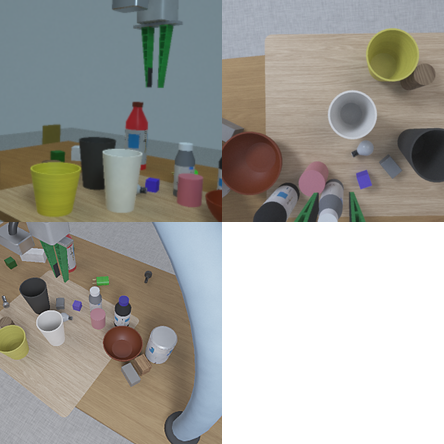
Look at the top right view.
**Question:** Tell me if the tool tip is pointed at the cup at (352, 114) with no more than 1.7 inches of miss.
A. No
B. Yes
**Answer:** A

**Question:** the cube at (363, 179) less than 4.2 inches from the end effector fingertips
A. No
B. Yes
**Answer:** A

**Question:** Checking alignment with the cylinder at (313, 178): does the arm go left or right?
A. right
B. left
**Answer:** B

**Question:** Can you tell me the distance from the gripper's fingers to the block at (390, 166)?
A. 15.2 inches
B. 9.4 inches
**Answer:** B

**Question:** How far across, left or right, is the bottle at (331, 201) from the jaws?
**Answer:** 0.6 inches to the left

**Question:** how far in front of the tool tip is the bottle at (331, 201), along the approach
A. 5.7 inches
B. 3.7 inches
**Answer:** A

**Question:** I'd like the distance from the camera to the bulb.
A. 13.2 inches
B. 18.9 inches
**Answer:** A

